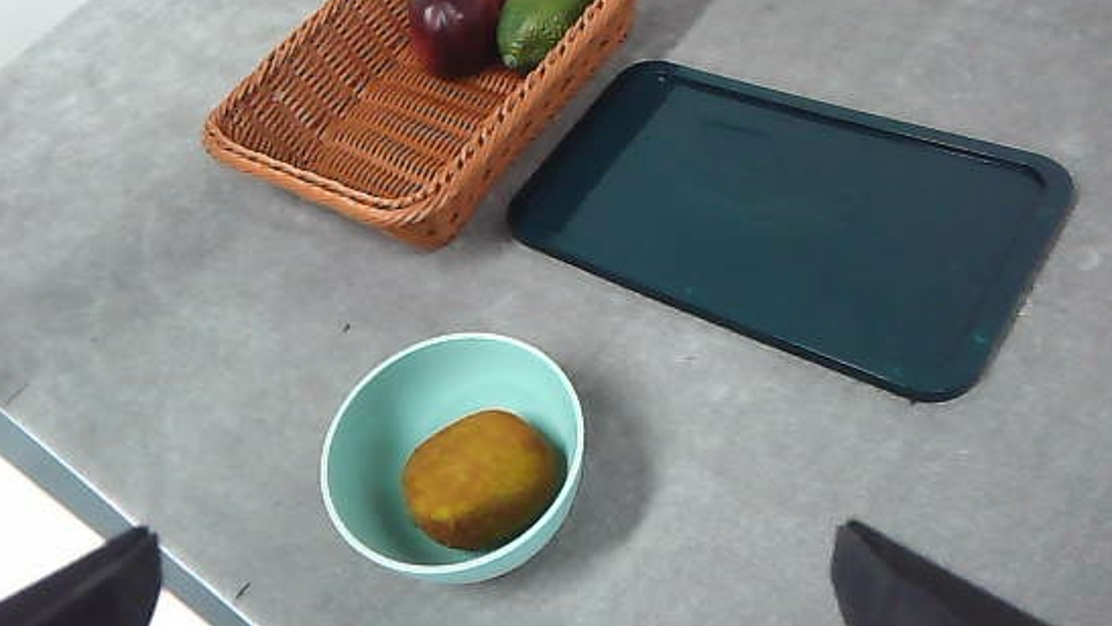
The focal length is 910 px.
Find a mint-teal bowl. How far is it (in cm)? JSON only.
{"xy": [446, 377], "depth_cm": 44.8}
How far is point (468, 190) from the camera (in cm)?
52.8
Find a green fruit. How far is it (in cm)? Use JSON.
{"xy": [549, 1], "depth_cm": 56.8}
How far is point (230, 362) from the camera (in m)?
0.533
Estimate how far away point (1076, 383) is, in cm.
40.9
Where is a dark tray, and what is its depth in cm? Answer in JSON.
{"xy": [875, 244], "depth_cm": 47.2}
